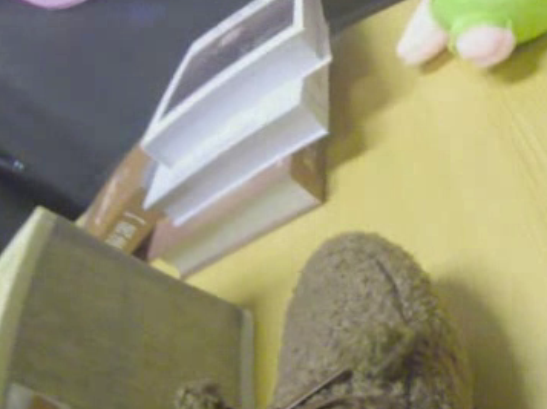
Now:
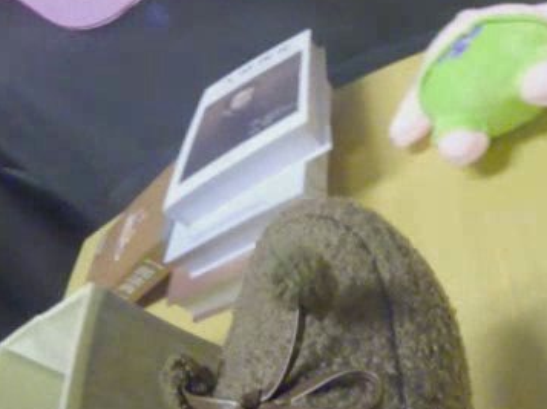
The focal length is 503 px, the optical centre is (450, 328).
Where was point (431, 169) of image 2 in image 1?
[448, 85]
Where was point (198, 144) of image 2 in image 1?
[182, 83]
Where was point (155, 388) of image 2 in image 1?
[115, 336]
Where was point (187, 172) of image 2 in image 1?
[169, 108]
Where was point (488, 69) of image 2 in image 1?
out of view
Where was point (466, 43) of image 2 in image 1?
out of view
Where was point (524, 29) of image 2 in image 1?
out of view
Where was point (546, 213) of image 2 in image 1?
out of view
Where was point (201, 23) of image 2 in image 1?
out of view
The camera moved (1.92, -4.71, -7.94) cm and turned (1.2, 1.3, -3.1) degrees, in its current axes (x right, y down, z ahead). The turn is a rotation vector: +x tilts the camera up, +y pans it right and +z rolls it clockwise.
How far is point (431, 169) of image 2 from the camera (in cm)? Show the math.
Match in image 1: (448, 85)
Lens distortion: too large to triangulate
Depth: about 44.5 cm
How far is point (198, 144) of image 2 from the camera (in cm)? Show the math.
Match in image 1: (182, 83)
Lens distortion: too large to triangulate
Depth: about 45.2 cm
